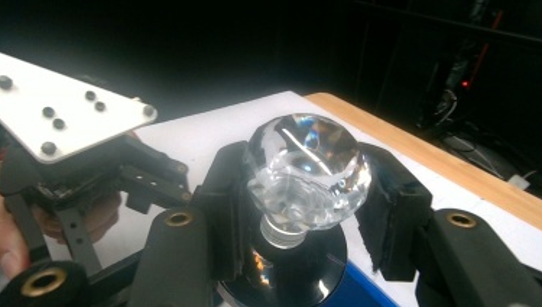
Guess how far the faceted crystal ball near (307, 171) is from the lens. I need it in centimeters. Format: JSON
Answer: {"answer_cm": 8}
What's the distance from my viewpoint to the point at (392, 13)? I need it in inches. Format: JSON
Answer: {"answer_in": 47}
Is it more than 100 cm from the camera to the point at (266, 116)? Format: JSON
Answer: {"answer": false}
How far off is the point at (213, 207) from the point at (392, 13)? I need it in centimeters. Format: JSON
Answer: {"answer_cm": 133}
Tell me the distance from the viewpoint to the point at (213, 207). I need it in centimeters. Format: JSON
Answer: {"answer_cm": 7}
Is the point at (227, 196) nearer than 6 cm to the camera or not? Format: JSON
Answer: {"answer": false}
